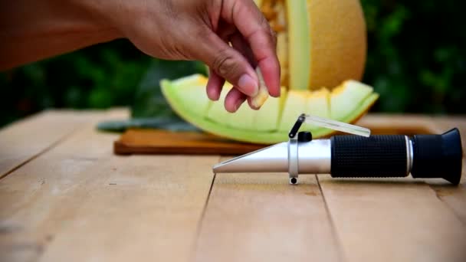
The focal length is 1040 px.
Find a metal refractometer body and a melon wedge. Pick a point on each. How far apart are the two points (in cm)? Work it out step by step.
Metal refractometer body: pixel (356, 154), depth ≈ 72.9 cm
Melon wedge: pixel (269, 112), depth ≈ 88.9 cm
Offset in the image plane ≈ 6.4 cm
Depth offset = 88.9 − 72.9 = 16.0 cm
Distance = √(offset in the image plane² + depth offset²) = √(6.4² + 16.0²) = 17.2 cm
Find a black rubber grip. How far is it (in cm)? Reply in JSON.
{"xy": [369, 156], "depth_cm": 72.6}
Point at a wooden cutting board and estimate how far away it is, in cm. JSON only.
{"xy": [233, 147], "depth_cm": 87.8}
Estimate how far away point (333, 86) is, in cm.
92.9
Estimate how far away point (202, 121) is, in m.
0.908
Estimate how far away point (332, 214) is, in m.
0.666
